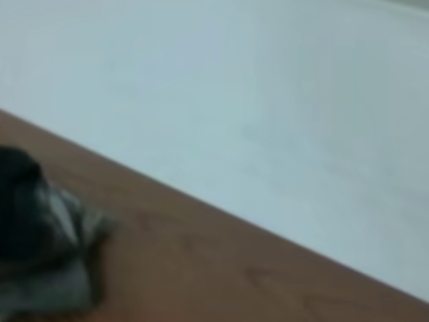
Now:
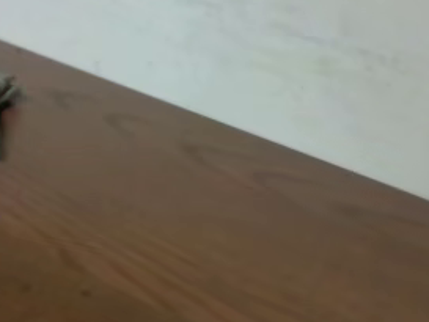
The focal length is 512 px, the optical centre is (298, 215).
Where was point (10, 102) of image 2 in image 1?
[106, 233]
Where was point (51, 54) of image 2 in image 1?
[136, 167]
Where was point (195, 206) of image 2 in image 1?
out of view
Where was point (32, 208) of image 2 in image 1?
out of view
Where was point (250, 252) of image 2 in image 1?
out of view
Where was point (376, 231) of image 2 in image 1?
out of view
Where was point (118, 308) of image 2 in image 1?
out of view
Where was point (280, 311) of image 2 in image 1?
out of view
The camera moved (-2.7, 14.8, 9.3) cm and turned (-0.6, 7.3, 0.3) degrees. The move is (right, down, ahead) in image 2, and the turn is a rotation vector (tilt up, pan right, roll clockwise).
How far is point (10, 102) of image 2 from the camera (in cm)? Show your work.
Same point in image 1: (106, 233)
Lens distortion: small
Corrected for the turn = (106, 233) rotated by (0.6, -7.3, -0.3) degrees = (28, 230)
Shift in y = 230 - 102 = 128 px
Pixels from centre = 230 - 215 = 15 px
Depth = (focal length × move down - pixels from centre × move ahead) / shift = (512 × 14.8 - 15 × 9.3) / 128 = (7577.6 - 139.5) / 128 = 7438.1 / 128 = 58.1 cm
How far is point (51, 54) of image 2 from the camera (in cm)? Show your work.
Same point in image 1: (136, 167)
Lens distortion: small
Corrected for the turn = (136, 167) rotated by (0.6, -7.3, -0.3) degrees = (60, 160)
Shift in y = 160 - 54 = 106 px
Pixels from centre = 160 - 215 = -55 px
Depth = (focal length × move down - pixels from centre × move ahead) / shift = (512 × 14.8 - (-55) × 9.3) / 106 = (7577.6 - (-511.5)) / 106 = 8089.1 / 106 = 76.3 cm
